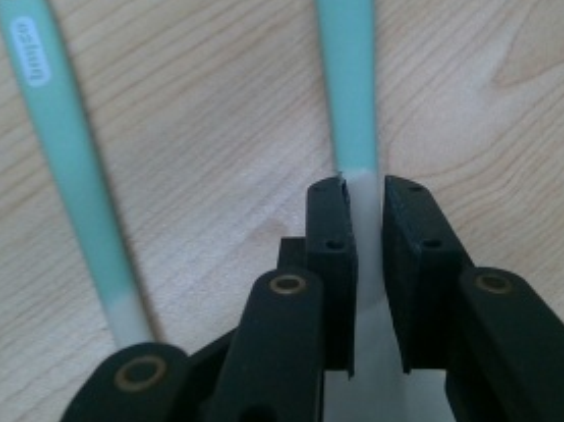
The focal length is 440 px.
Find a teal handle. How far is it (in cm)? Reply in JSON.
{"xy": [355, 131], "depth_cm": 10.3}
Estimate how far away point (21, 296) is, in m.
0.117
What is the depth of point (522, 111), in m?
0.128
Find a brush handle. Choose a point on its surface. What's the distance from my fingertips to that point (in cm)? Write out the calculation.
Where the fingertips would meet: pixel (356, 219), depth ≈ 11.4 cm
Brush handle: pixel (27, 23), depth ≈ 12.9 cm
Forward = object depth - fingertip depth = 12.9 - 11.4 = 1.5 cm
Right of the fingertips ≈ -9.5 cm
Down from the fingertips ≈ -5.7 cm
Distance = √(forward² + right² + down²) = √(1.5² + (-9.5)² + (-5.7)²) = 11.2 cm
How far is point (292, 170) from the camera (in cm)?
12.5
